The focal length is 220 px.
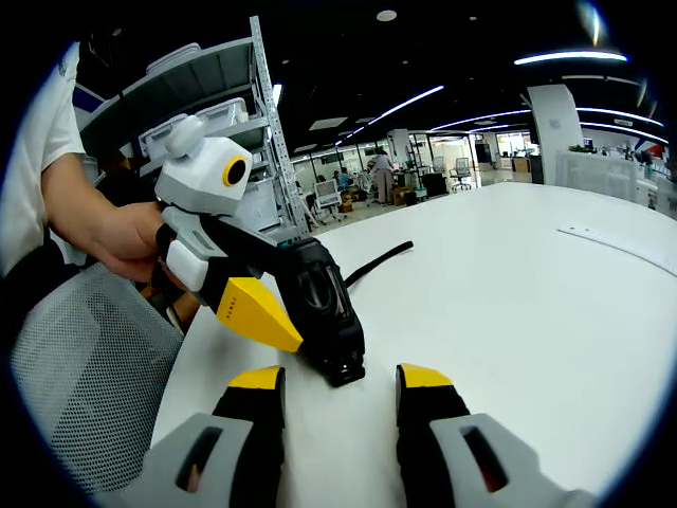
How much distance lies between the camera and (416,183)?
4659mm

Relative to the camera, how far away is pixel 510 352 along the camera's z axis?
112 millimetres

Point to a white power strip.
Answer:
(623,245)

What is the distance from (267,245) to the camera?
0.204 metres

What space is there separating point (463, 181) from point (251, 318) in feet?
18.663

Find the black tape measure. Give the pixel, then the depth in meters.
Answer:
[323, 296], 0.141 meters

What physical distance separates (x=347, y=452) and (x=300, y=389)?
0.062 metres

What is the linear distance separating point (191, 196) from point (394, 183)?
507.6cm

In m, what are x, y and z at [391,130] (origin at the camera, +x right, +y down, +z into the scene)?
(1.338, -3.511, 5.200)

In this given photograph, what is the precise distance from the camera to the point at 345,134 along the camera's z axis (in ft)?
17.290

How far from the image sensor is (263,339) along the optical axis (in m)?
0.102

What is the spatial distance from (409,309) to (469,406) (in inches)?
4.40

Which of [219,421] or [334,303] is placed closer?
[219,421]

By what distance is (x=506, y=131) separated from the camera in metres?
4.251

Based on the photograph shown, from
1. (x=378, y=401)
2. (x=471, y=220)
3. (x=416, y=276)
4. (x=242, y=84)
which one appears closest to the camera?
(x=378, y=401)

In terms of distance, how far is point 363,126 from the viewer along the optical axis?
5149 millimetres

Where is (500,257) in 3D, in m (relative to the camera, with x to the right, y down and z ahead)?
(0.199, -0.004, 0.229)

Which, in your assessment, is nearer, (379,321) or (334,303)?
(334,303)

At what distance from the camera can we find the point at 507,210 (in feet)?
1.311
